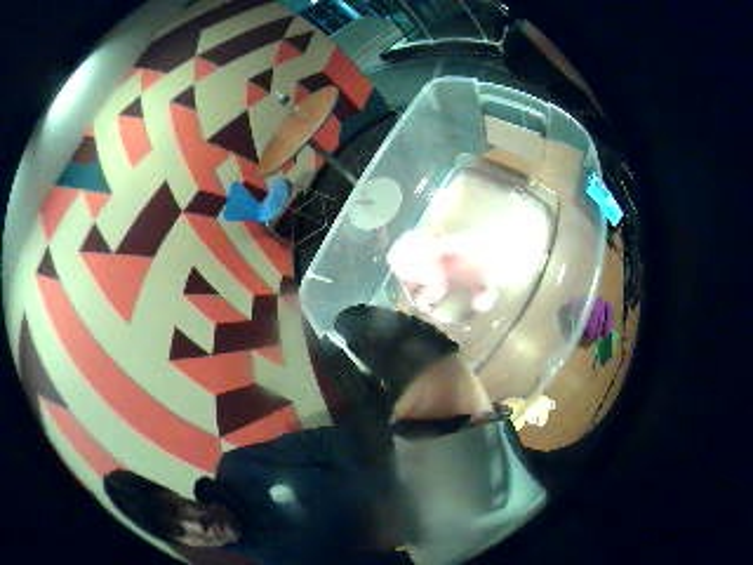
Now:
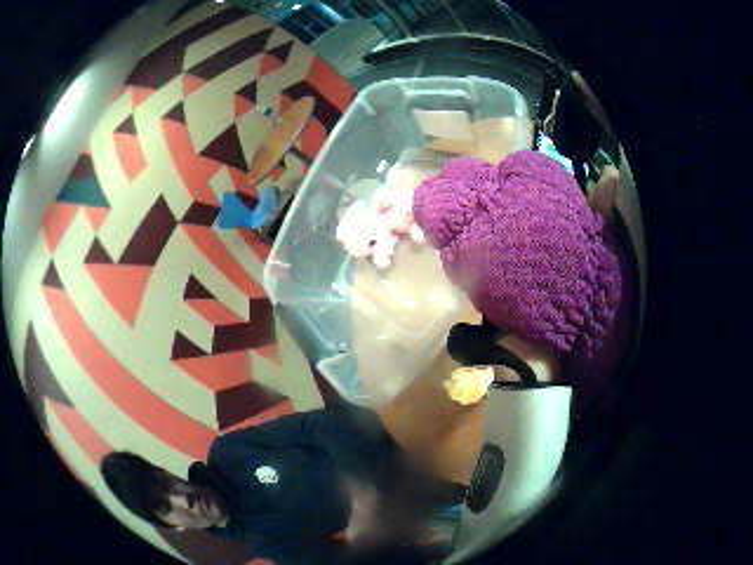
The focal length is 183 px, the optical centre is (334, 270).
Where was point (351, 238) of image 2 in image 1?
[406, 254]
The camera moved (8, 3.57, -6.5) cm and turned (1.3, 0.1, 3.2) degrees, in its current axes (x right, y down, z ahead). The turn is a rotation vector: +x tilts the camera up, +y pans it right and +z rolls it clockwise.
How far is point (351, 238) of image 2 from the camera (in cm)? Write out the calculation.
Same point in image 1: (406, 254)
Lens distortion: small
Corrected for the turn = (406, 254) rotated by (-1.3, -0.1, -3.2) degrees = (405, 254)
Shift in x = 405 − 351 = 54 px
Pixels from centre = 405 − 334 = 71 px
Depth = (focal length × move right − pixels from centre × move ahead) ÷ shift = (183 × 8 − 71 × (-6.5)) ÷ 54 = (1464 − (-461.5)) ÷ 54 = 1925.5 ÷ 54 = 35.7 cm
